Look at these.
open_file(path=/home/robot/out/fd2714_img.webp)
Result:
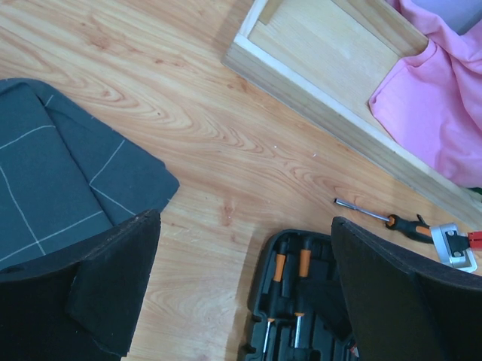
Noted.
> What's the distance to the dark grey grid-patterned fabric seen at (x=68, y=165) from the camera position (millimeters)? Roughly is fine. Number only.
293
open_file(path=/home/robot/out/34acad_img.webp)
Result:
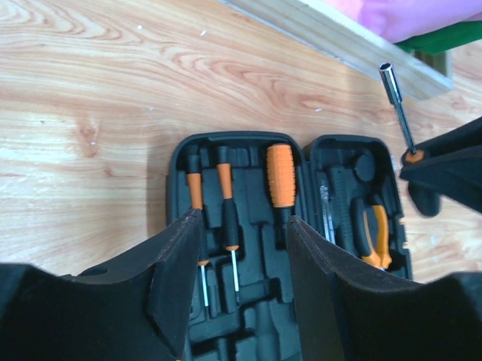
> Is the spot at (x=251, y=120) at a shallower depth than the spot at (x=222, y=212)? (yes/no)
no
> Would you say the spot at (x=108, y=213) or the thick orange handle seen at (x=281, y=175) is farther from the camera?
thick orange handle seen at (x=281, y=175)
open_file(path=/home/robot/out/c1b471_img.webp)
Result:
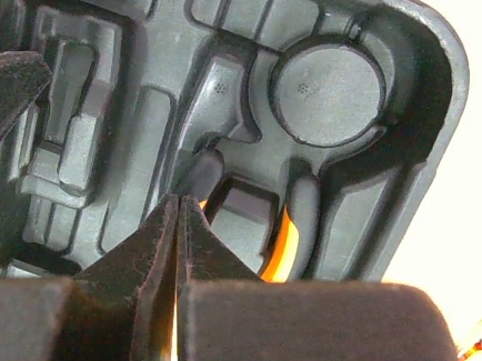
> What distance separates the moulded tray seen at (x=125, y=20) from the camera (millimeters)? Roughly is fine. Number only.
141
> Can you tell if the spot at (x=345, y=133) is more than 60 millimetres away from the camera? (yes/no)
yes
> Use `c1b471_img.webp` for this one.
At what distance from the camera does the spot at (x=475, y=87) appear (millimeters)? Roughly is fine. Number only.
157
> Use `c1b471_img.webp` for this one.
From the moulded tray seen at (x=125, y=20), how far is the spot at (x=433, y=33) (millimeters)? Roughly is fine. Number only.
96
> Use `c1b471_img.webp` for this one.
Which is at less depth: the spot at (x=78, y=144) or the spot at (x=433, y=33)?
spot at (x=433, y=33)
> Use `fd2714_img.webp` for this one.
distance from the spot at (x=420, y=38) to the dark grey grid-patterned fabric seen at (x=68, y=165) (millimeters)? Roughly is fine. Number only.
562
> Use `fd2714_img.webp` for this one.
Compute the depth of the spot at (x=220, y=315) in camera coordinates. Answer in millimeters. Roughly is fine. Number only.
347
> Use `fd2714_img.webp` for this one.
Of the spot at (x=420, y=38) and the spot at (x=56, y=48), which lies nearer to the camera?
spot at (x=56, y=48)
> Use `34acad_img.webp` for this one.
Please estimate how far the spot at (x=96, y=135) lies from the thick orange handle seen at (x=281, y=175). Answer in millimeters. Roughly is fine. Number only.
169
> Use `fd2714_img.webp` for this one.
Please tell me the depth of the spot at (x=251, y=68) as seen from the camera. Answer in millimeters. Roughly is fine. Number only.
386
